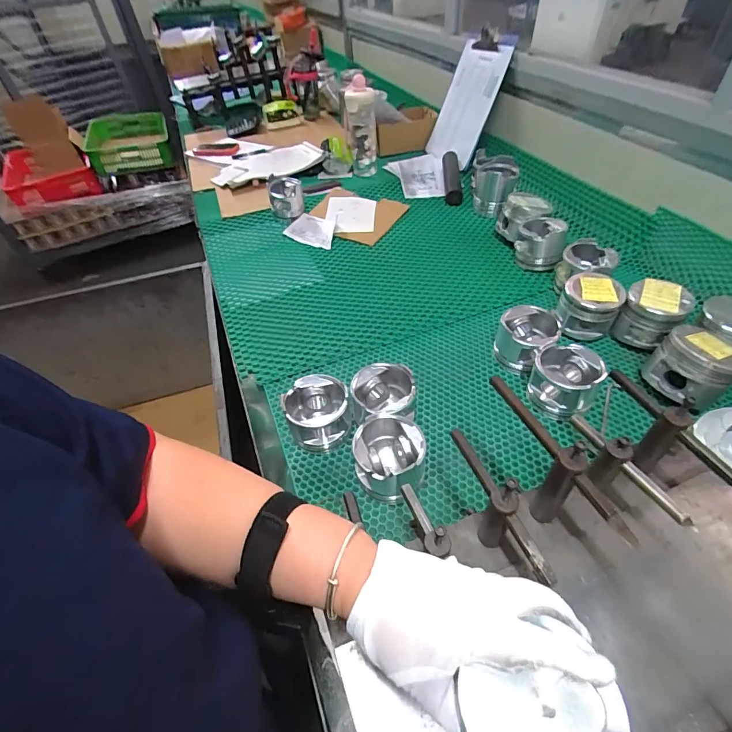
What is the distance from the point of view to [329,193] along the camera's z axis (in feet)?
3.939

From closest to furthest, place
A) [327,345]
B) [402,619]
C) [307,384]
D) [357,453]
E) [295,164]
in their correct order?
[402,619] < [357,453] < [307,384] < [327,345] < [295,164]

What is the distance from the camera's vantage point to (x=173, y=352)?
138.1 centimetres

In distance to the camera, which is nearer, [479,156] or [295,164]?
[479,156]

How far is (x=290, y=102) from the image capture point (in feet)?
5.696

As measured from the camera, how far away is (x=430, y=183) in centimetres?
121.9

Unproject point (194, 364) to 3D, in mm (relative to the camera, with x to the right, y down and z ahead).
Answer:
(-614, -5, 1434)

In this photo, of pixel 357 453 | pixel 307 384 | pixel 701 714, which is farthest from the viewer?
pixel 307 384

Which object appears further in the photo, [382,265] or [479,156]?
[479,156]

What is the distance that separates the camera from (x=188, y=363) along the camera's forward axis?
1.429 meters

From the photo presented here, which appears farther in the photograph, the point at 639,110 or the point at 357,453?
the point at 639,110

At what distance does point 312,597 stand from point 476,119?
1446mm

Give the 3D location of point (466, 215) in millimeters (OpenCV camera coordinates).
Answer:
(269, -404, 1079)

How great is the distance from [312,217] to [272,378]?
0.595 meters

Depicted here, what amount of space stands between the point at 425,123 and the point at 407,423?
1.192 m

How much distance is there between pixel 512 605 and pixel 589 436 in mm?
205

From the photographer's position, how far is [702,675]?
30.5 cm

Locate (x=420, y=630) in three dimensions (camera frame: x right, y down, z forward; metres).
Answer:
(0.034, 0.164, 0.249)

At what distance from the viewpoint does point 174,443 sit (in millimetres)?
339

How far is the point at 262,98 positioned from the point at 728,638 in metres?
2.549

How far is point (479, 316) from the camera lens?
0.804 meters

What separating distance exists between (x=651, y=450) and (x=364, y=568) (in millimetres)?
309

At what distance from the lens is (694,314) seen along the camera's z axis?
0.647 meters
